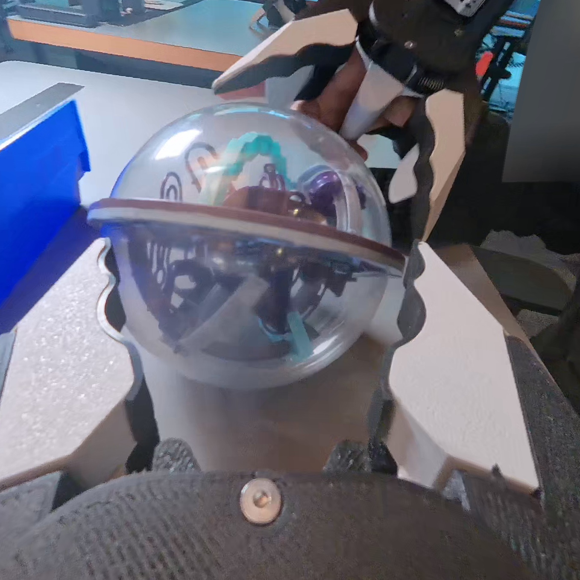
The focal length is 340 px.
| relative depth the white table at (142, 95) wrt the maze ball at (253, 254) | 45.3 cm. |
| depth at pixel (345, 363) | 25.5 cm. |
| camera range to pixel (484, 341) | 8.8 cm. |
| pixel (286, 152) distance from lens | 13.8 cm. |
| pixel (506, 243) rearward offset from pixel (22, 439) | 143.9 cm. |
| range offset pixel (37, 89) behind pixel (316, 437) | 30.3 cm. |
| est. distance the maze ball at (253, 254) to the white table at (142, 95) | 62.0 cm. |
